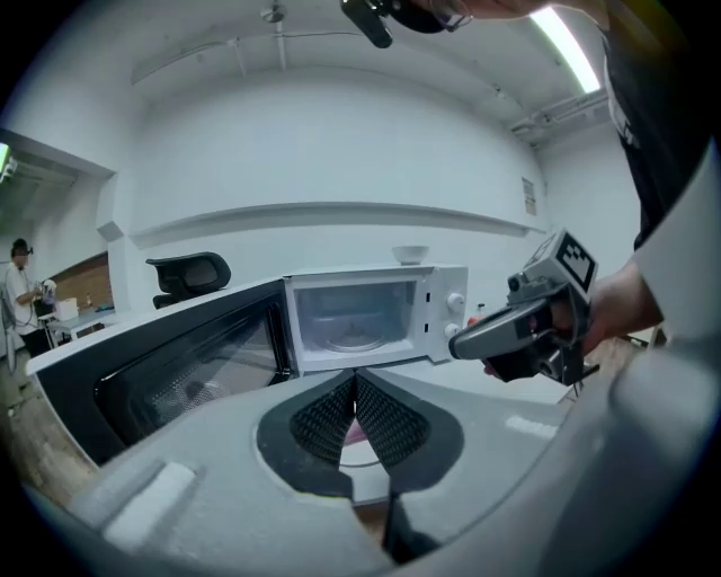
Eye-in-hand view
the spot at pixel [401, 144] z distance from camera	49 inches
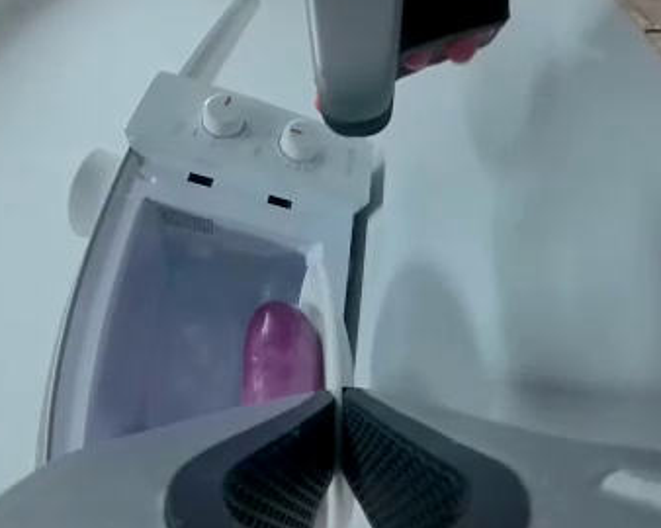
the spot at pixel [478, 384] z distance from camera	6 inches
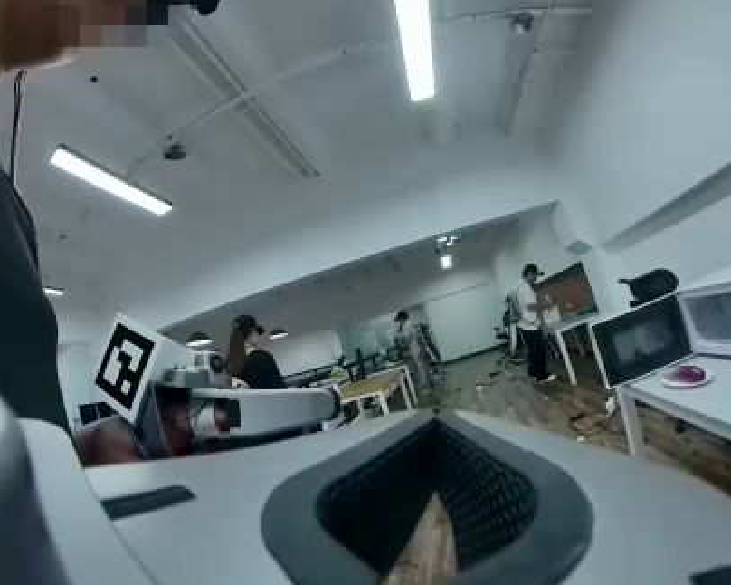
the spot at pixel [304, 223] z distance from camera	132 inches
